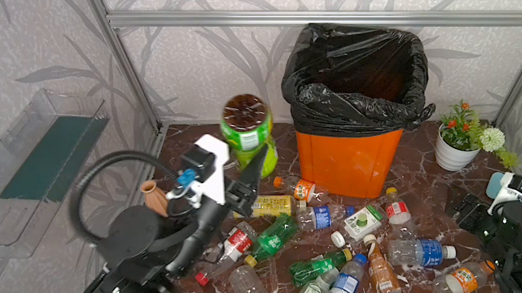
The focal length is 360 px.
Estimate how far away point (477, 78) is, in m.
1.148
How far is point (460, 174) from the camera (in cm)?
109.7
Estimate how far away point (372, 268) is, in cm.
86.2
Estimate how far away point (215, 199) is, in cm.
45.5
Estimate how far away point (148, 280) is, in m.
0.405
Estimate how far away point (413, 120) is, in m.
0.767
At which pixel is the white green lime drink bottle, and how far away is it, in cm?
(367, 218), 95.6 cm
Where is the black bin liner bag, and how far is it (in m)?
(338, 79), 1.027 m
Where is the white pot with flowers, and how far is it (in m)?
(462, 134), 1.005 m
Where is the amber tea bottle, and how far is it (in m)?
(385, 281), 0.827 m
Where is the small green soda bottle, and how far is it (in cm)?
(298, 273), 83.7 cm
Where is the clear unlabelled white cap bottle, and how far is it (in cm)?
(251, 292), 81.6 cm
